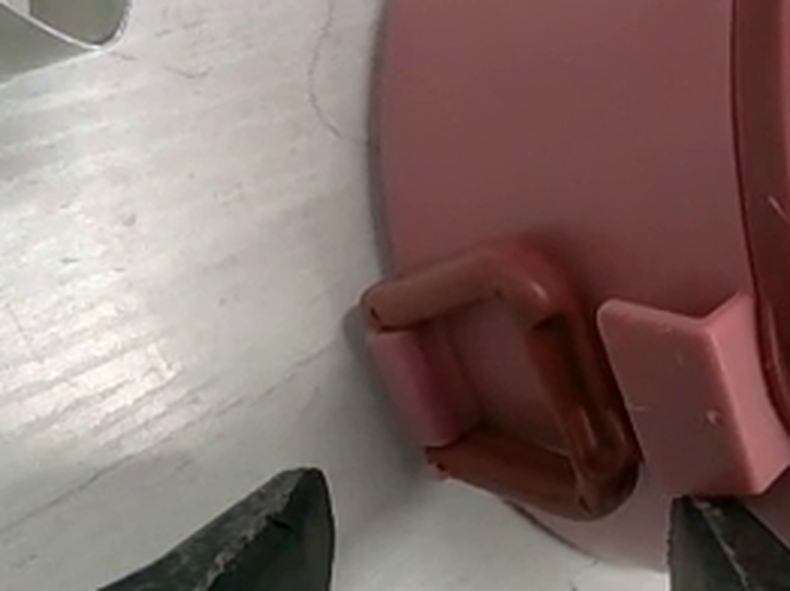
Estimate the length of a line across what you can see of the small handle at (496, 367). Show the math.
True size ≈ 3.5 cm
Edges: (456, 258), (549, 510)
Size in the image = √((549 − 456)² + (510 − 258)²) = 269 px
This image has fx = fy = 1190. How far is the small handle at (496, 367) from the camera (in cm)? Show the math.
Depth = focal length × true size / size in the image = 1190 × 3.5 / 269 = 15.5 cm
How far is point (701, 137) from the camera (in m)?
0.126
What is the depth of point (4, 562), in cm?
13.6
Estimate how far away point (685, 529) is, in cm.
12.4
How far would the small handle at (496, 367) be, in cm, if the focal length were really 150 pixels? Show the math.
Depth = focal length × true size / size in the image = 150 × 3.5 / 269 = 2.0 cm
